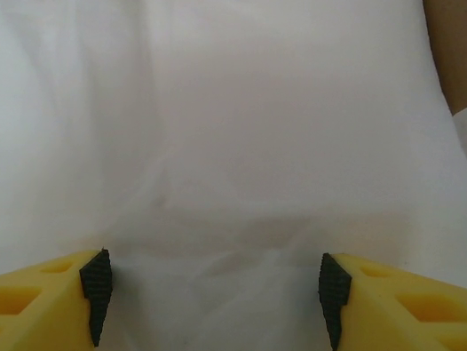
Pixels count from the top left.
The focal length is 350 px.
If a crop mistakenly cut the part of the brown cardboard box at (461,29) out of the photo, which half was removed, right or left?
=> right
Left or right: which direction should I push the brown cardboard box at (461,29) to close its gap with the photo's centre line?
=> left
